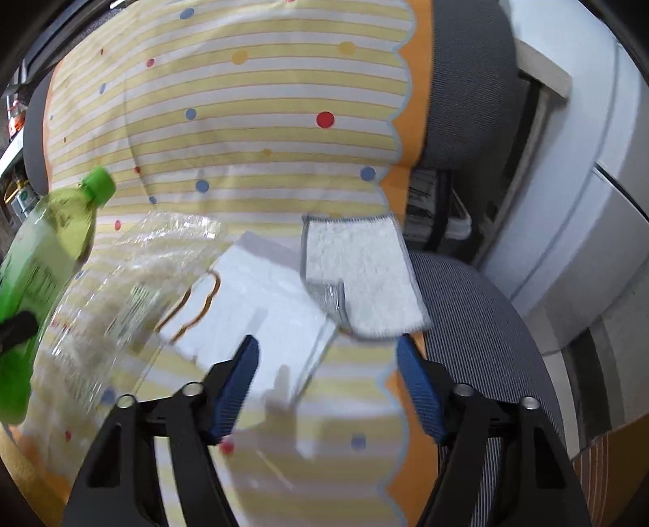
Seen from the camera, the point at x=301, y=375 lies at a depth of 15.6 cm.
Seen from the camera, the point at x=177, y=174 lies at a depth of 21.8 cm.
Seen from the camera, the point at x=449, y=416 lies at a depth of 6.5 cm.
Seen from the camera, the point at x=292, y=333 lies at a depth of 17.6 cm.
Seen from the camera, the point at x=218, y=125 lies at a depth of 18.0 cm.
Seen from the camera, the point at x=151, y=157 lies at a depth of 19.6 cm.
